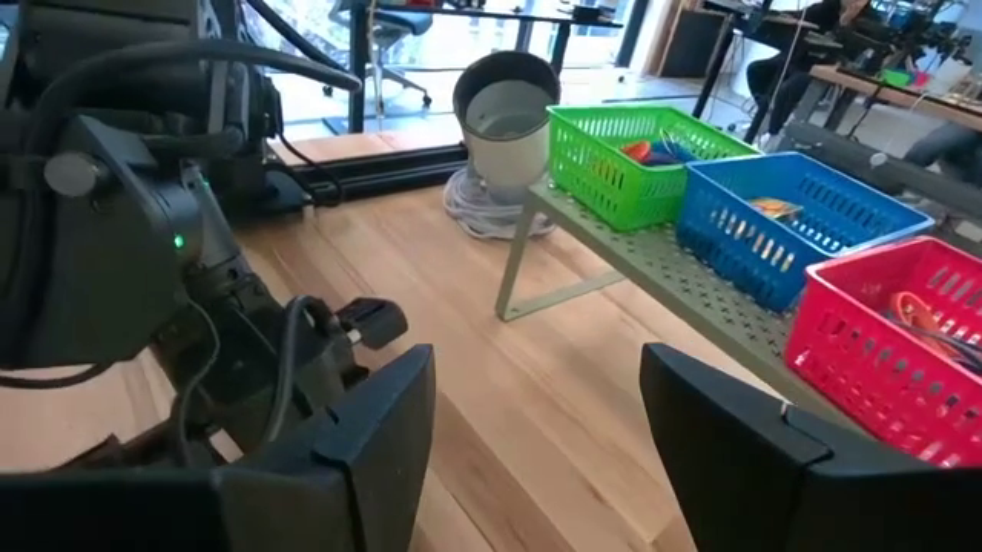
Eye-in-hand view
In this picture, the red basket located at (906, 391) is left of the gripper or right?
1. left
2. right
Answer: 2.
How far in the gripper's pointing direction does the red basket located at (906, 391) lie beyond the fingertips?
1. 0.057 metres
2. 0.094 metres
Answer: 2.
